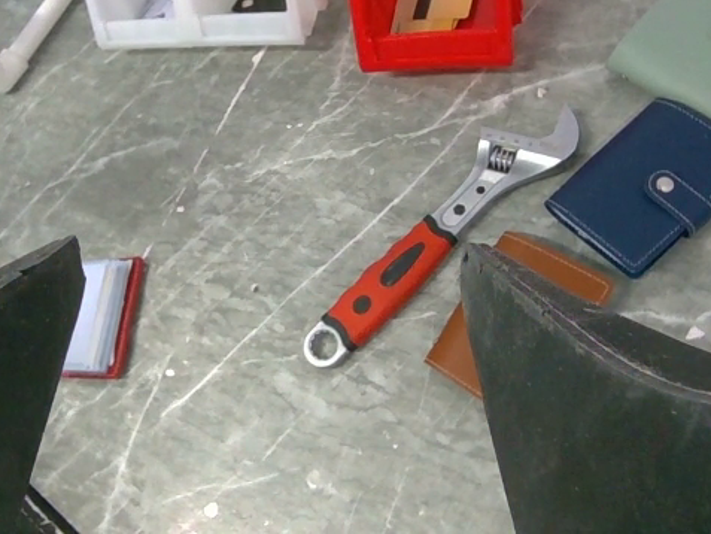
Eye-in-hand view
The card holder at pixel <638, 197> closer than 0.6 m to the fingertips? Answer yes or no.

Yes

